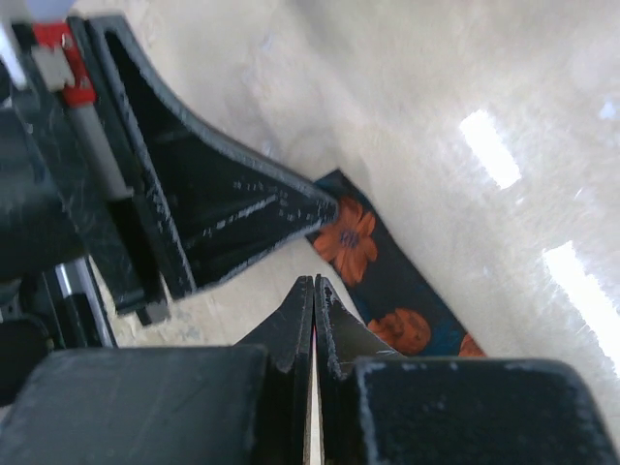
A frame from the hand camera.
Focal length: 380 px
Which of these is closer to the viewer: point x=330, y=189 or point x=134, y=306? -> Point x=134, y=306.
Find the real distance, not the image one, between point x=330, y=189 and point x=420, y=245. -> 5.6 centimetres.
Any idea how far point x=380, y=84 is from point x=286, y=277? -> 11.9 centimetres.
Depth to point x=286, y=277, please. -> 22.3 centimetres.
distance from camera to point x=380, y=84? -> 20.3 centimetres.
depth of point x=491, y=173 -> 17.8 centimetres.
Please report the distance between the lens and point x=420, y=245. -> 19.1 centimetres.
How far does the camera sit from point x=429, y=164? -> 19.1 centimetres.
